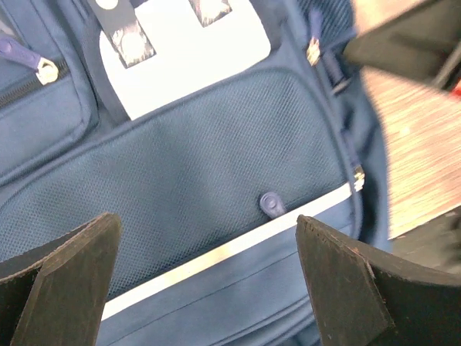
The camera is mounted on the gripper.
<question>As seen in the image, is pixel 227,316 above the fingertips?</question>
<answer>No.</answer>
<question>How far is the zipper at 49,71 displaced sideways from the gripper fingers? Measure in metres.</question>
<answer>Something like 0.102 m left.</answer>
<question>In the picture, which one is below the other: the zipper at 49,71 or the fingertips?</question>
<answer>In the picture, the fingertips are below the zipper at 49,71.</answer>
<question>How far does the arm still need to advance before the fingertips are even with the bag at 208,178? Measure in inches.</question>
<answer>That'd be 2.0 in.</answer>
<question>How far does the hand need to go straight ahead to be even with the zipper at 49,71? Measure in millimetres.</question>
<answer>101 mm along the approach axis.</answer>
